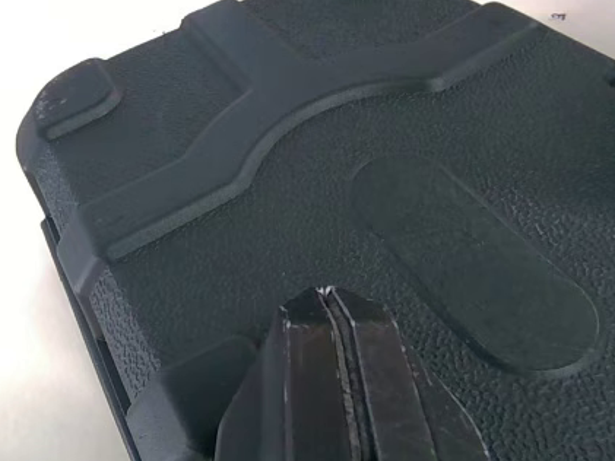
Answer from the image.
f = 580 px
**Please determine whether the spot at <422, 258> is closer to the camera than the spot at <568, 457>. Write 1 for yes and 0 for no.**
0

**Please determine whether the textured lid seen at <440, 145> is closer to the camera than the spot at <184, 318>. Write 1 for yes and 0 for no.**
0

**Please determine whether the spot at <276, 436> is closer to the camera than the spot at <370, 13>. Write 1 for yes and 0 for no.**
1

